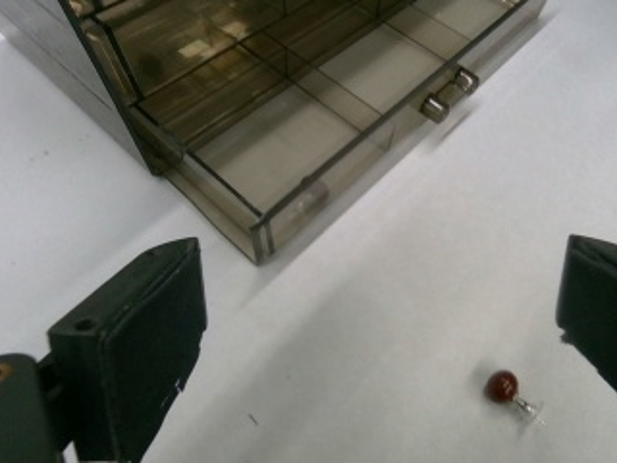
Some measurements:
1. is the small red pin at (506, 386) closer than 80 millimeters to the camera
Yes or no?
no
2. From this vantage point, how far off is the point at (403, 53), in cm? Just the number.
22.3
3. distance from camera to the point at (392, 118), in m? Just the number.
0.164
